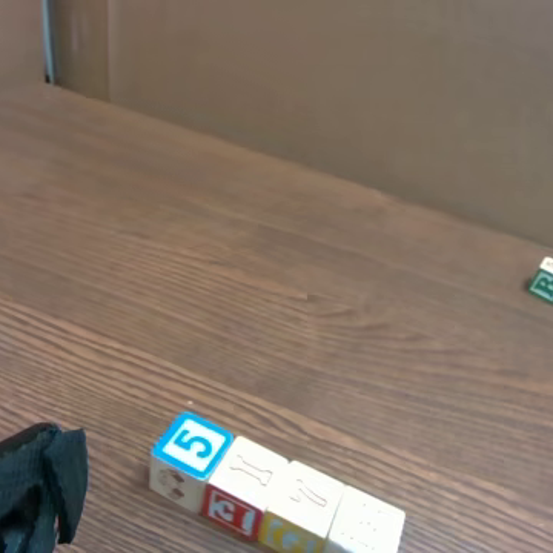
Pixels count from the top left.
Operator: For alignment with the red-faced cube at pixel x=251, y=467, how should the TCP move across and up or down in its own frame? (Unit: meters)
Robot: 0.027 meters to the left / 0.114 meters down.
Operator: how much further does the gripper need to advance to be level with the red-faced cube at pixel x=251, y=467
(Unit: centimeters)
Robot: 10.3 centimeters.
